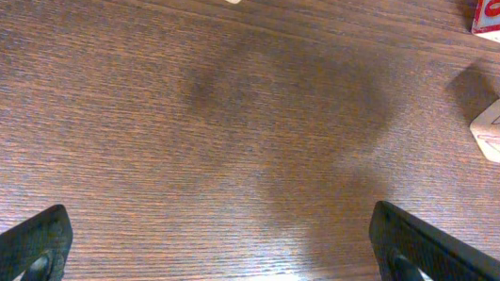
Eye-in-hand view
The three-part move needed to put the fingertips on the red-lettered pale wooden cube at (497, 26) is 157 millimetres to the right, 40 millimetres up and 106 millimetres forward.
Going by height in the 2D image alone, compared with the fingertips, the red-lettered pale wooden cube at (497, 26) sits higher.
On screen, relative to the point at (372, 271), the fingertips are higher.
